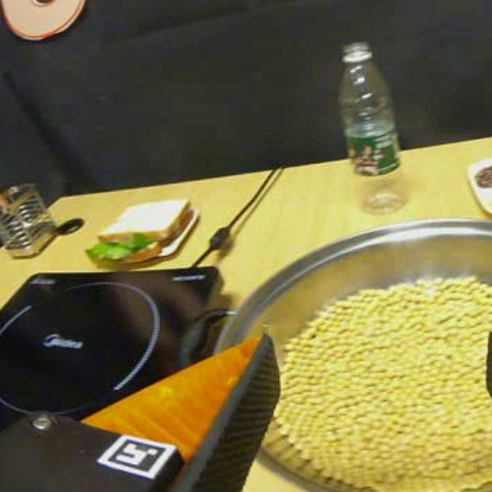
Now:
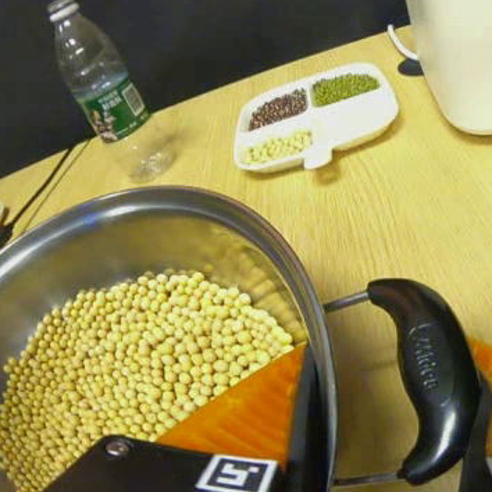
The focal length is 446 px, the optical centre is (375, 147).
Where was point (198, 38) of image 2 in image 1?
[402, 99]
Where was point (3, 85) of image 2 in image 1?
[194, 97]
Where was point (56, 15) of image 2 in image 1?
[350, 58]
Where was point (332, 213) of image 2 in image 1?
out of view
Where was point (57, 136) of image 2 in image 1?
[240, 159]
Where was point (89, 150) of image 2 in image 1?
[291, 177]
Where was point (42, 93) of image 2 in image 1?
[235, 115]
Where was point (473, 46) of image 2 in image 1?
out of view
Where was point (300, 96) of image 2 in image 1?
out of view
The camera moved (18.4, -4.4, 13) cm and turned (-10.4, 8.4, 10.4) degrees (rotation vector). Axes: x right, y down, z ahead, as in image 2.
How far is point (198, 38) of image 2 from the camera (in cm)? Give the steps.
Same point in image 1: (402, 99)
Lens distortion: too large to triangulate
Depth by eye ≈ 65.4 cm
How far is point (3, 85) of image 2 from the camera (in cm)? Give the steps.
Same point in image 1: (194, 97)
Lens distortion: too large to triangulate
Depth by eye ≈ 58.4 cm
